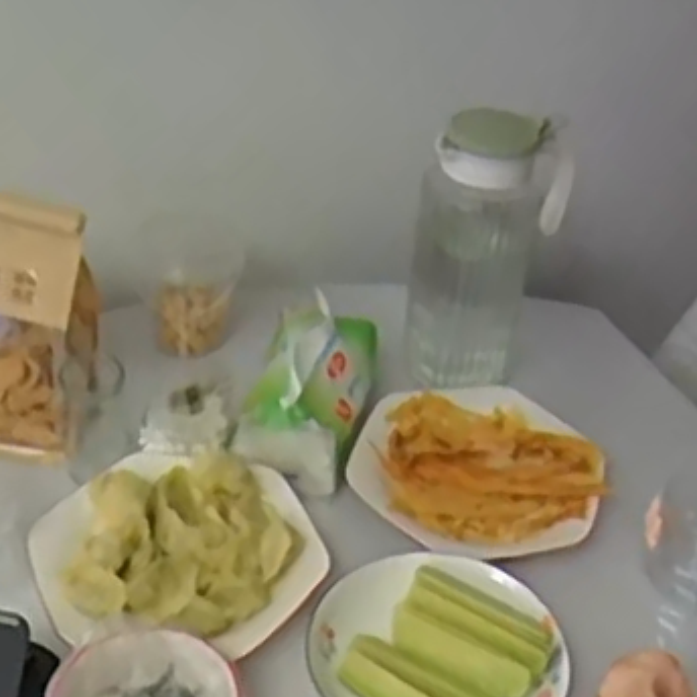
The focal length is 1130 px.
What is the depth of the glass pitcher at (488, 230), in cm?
99.8
